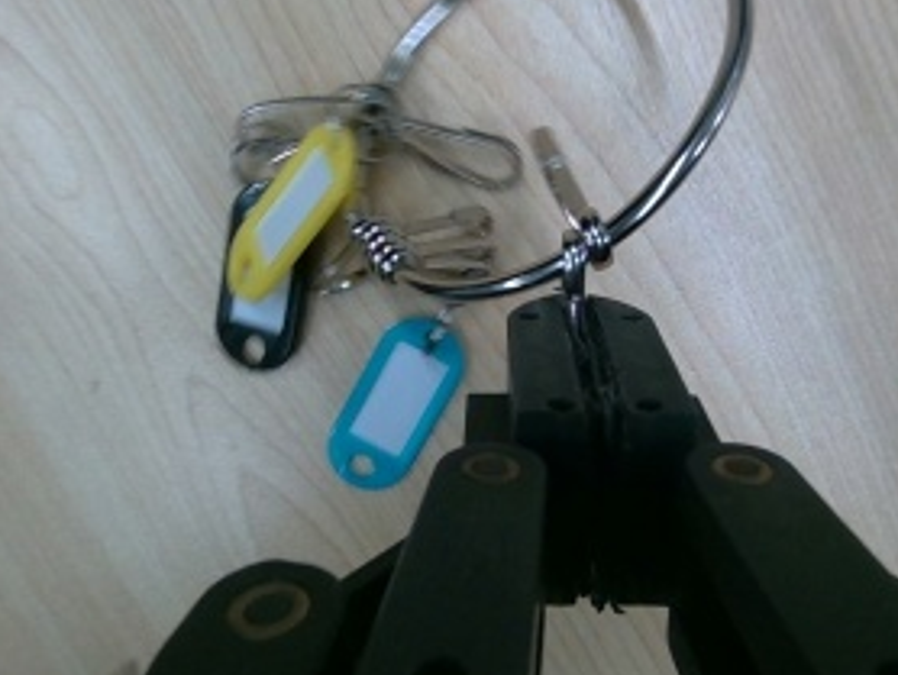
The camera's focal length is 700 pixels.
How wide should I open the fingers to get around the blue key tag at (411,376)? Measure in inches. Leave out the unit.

0.8

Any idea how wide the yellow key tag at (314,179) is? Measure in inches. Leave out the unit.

0.5

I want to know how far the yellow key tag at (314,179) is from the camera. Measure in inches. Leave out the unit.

5.7

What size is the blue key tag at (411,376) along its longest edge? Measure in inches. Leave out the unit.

1.7

